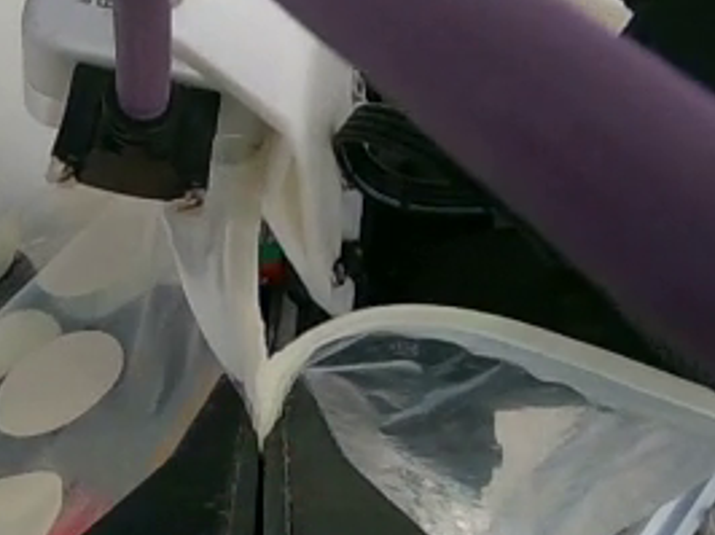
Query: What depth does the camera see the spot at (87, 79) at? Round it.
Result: It's about 15 cm away.
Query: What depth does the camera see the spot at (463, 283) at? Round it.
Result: It's about 19 cm away.
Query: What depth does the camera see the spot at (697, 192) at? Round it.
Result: It's about 4 cm away.
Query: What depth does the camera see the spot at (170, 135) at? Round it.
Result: It's about 16 cm away.
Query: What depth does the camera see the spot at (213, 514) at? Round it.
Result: It's about 9 cm away.
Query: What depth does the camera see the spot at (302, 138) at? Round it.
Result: It's about 16 cm away.
